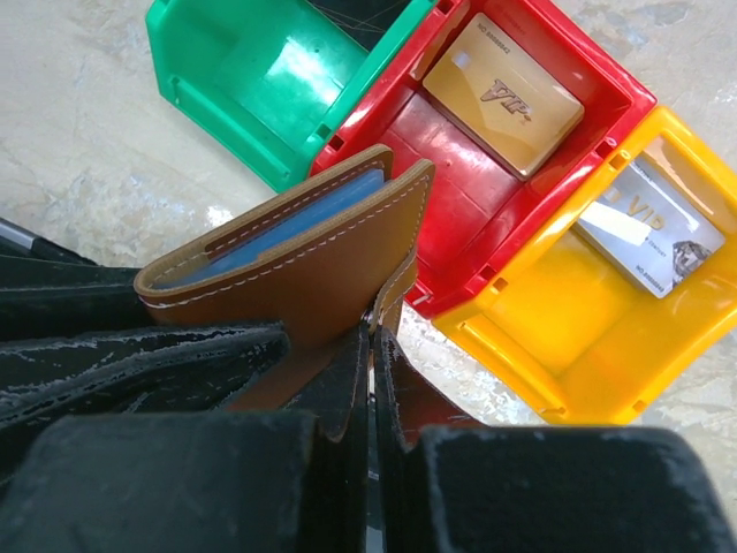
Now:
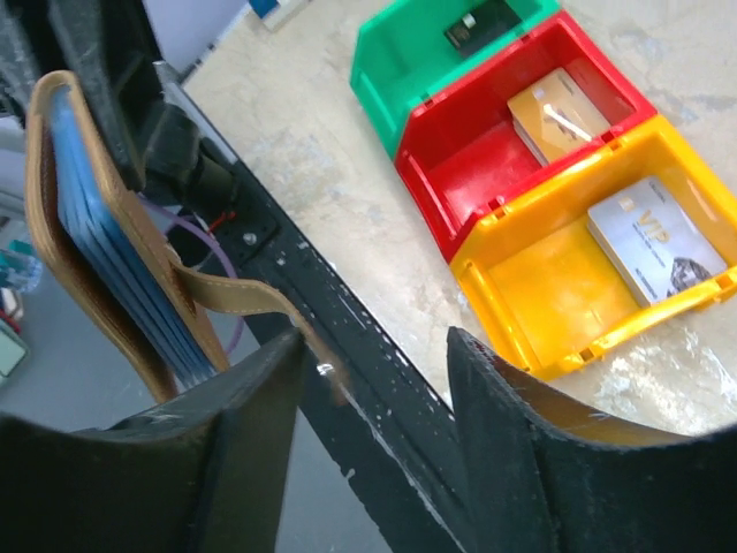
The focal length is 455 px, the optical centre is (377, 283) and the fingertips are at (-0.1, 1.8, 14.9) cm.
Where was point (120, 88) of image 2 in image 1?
out of view
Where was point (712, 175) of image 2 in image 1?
[721, 163]
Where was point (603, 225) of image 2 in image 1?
[594, 228]
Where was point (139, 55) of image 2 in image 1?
out of view
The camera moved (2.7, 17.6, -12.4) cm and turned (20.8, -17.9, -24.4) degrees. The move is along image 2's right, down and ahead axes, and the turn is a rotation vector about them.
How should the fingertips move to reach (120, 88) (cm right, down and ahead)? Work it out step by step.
Match in image 1: out of view, so can't triangulate
Depth by eye ≈ 16.2 cm
Right of the camera ≈ -9.3 cm
Down from the camera ≈ -7.1 cm
From the fingertips = (right, down, depth) - fingertips = (-9.3, -7.1, 16.2) - (-0.1, 1.8, 14.9) = (-9.2, -8.9, 1.3) cm
Is that point where the fingertips would close? no
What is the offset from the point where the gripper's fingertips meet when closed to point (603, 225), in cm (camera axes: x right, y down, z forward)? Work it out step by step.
Match in image 1: (594, 228)
Lens distortion: small
Corrected for the turn = (594, 228) rotated by (-20.8, 17.9, 24.4) degrees = (793, 565)
Disparity in y = 565 - 225 = 340 px
Pixels from centre = 565 - 283 = 282 px
Depth = (focal length * move down - pixels from centre * move ahead) / disparity = (455 * 17.6 - 282 * (-12.4)) / 340 = (8008 - (-3496.8)) / 340 = 11504.8 / 340 = 33.8 cm
Right of the camera ≈ 17.0 cm
Down from the camera ≈ -4.4 cm
From the fingertips = (right, down, depth) - fingertips = (17.0, -4.4, 33.8) - (-0.1, 1.8, 14.9) = (17.1, -6.2, 18.9) cm
Is that point where the fingertips would close? no
